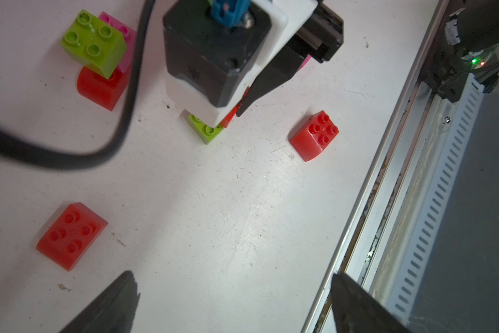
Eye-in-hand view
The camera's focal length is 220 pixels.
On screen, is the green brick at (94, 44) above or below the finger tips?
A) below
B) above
B)
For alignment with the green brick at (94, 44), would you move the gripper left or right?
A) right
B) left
B)
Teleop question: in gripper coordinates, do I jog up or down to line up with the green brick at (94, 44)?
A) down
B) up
B)
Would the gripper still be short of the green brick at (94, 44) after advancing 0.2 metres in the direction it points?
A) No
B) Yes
A)
